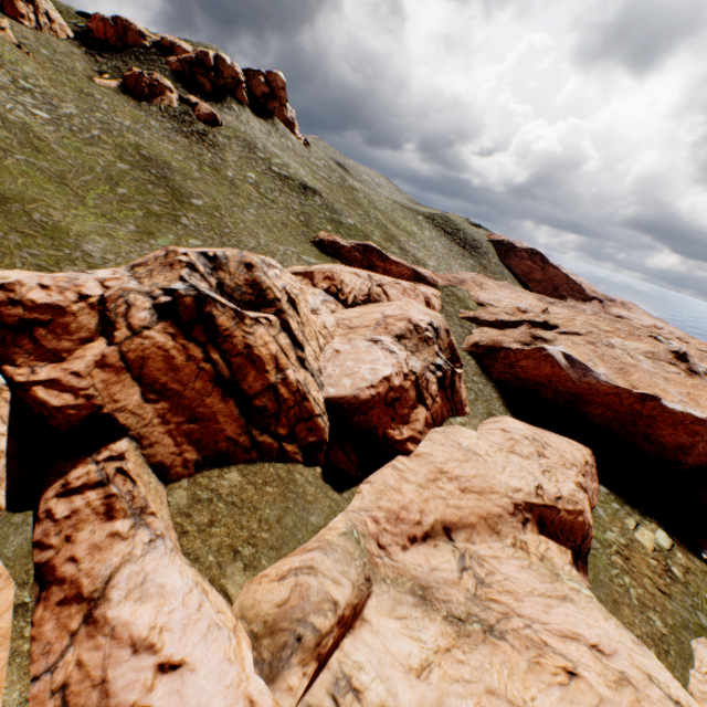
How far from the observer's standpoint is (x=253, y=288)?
20531mm

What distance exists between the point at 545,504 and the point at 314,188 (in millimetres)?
48712

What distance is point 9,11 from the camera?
4144 centimetres

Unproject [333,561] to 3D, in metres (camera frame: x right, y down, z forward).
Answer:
(-0.85, 8.64, 14.67)

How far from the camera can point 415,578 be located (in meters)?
16.7

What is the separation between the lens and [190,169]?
39031 millimetres

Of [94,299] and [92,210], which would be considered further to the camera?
[92,210]

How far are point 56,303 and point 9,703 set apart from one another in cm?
1336

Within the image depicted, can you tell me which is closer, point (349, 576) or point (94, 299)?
point (349, 576)

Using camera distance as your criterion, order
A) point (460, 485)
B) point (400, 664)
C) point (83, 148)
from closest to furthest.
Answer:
point (400, 664), point (460, 485), point (83, 148)

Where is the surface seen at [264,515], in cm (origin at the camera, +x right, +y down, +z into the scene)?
(-412, 750, 1639)

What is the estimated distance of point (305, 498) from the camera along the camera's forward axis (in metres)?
18.0

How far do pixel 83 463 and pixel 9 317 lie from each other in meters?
6.60

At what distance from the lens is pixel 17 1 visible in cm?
4181

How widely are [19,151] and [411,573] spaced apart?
128ft

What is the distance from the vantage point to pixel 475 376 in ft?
121

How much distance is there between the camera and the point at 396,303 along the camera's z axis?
32.4m

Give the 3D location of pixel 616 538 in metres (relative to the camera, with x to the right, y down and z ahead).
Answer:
(20.27, 14.24, 27.20)

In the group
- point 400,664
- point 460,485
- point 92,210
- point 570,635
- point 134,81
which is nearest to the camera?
point 400,664

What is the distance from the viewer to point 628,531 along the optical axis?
1115 inches

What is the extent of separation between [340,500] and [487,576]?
8.06 m

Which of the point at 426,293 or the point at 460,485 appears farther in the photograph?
the point at 426,293

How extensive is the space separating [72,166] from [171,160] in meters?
11.2
